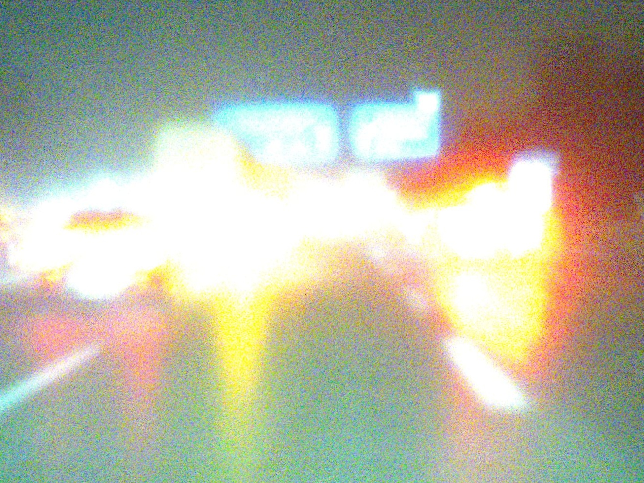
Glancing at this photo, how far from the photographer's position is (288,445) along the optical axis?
10383 millimetres

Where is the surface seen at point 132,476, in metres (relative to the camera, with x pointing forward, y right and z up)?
(9.55, -1.06, -1.31)

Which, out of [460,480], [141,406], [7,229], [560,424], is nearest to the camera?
[460,480]

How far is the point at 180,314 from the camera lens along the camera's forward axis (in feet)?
71.9

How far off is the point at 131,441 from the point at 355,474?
1879 mm

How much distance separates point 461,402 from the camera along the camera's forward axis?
41.8ft

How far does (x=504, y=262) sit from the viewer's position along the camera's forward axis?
38551 millimetres

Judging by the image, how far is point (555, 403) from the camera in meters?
12.6

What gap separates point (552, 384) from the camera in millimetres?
13711

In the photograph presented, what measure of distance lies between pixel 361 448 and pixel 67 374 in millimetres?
4797

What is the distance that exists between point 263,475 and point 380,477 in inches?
26.1

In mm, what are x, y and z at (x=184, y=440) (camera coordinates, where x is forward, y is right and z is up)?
(10956, -893, -1276)

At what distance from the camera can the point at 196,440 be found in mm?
10870

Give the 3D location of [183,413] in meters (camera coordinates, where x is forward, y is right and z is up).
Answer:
(11.98, -0.98, -1.21)

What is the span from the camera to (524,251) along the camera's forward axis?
38.6 m

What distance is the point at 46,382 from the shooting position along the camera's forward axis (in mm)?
13987

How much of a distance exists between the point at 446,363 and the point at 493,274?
22708 millimetres

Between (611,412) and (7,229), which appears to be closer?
(611,412)

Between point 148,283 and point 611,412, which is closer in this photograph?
point 611,412

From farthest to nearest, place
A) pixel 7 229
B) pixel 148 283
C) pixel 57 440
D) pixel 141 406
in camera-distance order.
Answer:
1. pixel 7 229
2. pixel 148 283
3. pixel 141 406
4. pixel 57 440

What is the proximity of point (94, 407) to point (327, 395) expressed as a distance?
197cm

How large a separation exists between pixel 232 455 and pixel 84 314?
1136 centimetres

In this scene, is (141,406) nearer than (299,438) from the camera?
No
